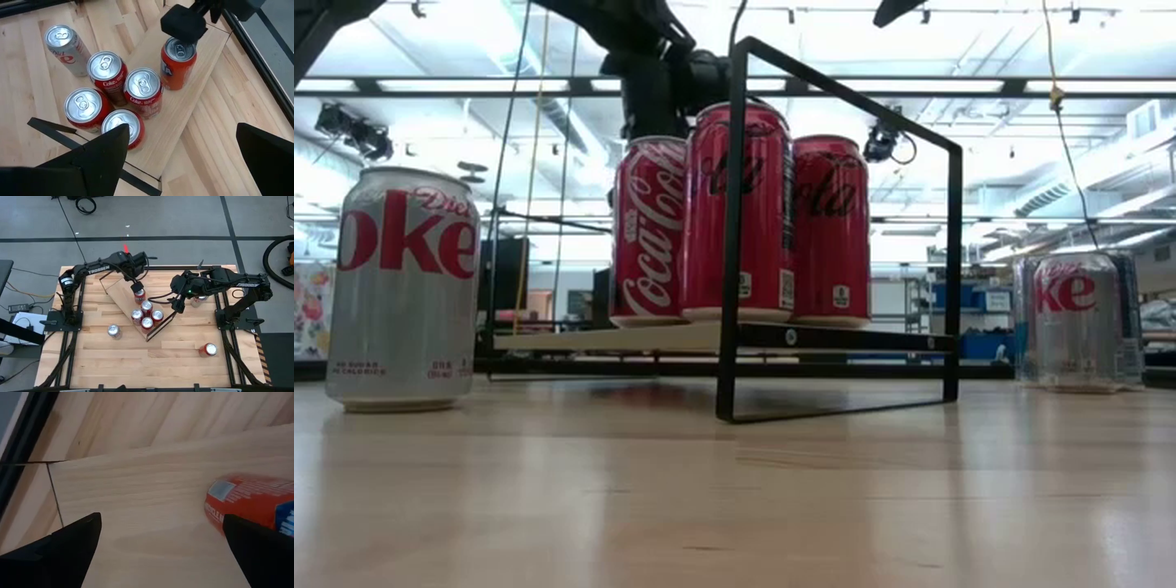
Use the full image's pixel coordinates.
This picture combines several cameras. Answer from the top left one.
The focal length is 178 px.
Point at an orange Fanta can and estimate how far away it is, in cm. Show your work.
Location: (175, 62)
Edges: (161, 60), (191, 69)
Apparent size = sqrt((191 - 161)**2 + (69 - 60)**2) = 31 px
True size ~ 5.7 cm
Depth = focal length * true size / apparent size = 178 * 5.7 / 31 = 32.7 cm
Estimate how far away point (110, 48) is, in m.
0.488
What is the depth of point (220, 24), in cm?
53.9
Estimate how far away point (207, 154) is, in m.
0.412
